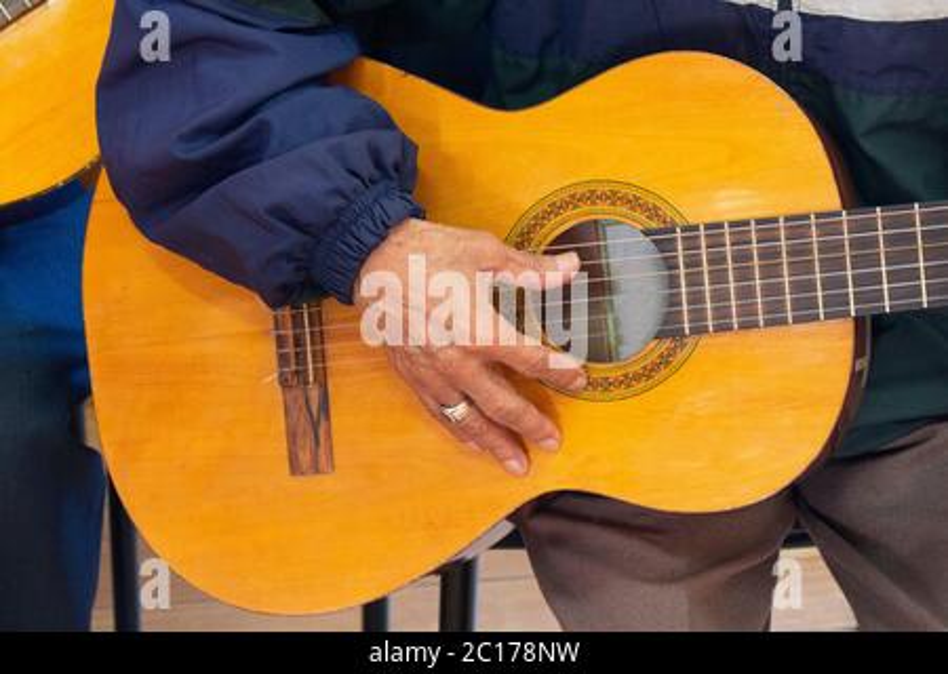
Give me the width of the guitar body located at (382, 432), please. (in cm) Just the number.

30.1

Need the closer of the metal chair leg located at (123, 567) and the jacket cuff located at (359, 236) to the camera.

jacket cuff

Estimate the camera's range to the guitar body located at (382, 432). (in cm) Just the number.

130.0

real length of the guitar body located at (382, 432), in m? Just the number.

0.500

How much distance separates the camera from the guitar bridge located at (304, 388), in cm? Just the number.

130.3

